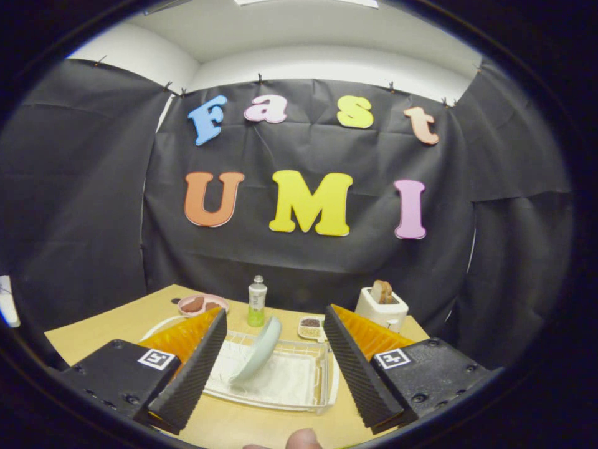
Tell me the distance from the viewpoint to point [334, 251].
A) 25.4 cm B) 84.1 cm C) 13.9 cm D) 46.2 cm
B)
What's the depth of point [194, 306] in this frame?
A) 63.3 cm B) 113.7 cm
A)
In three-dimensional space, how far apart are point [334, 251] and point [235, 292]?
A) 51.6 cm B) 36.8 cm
A)
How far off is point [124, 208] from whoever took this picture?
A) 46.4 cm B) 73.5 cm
B)
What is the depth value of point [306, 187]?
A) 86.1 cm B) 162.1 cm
A)
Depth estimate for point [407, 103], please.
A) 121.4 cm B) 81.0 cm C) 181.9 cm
B)
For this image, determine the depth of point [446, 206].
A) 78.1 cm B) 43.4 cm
A)
